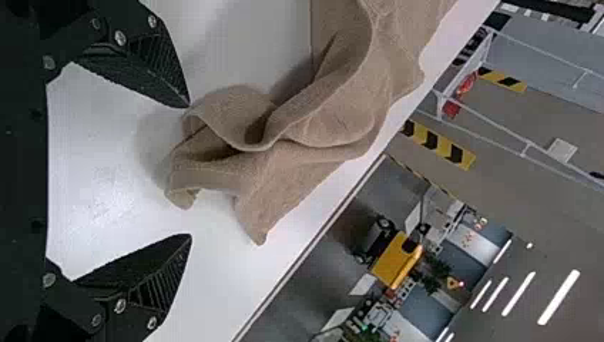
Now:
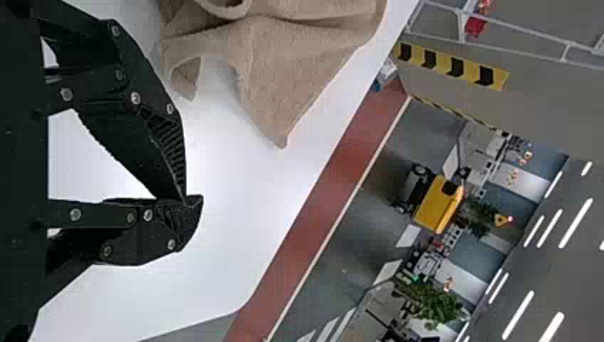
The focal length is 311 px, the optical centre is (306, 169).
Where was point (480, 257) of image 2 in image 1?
[429, 312]
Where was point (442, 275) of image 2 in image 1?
[390, 328]
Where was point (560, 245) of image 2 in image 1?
[503, 313]
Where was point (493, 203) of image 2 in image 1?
[447, 260]
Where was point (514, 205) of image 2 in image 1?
[466, 266]
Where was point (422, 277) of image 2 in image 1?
[371, 327]
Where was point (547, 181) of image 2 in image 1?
[497, 247]
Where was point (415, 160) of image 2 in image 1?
[380, 212]
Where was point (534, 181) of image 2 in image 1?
[486, 246]
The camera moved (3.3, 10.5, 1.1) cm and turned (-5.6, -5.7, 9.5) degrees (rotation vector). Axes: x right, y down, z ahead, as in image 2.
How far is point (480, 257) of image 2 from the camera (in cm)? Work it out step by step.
Match in image 1: (429, 312)
Lens distortion: small
Without the rotation = (429, 312) rotated by (5.6, 5.7, -9.5) degrees = (481, 258)
Shift in x = 481 - 480 = 1 px, too small to triangulate
Estimated depth ≈ 1185.8 cm
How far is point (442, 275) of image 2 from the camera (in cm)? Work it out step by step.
Match in image 1: (390, 328)
Lens distortion: small
Without the rotation = (390, 328) rotated by (5.6, 5.7, -9.5) degrees = (443, 278)
Shift in y = 278 - 275 = 3 px, too small to triangulate
Estimated depth ≈ 1227.8 cm
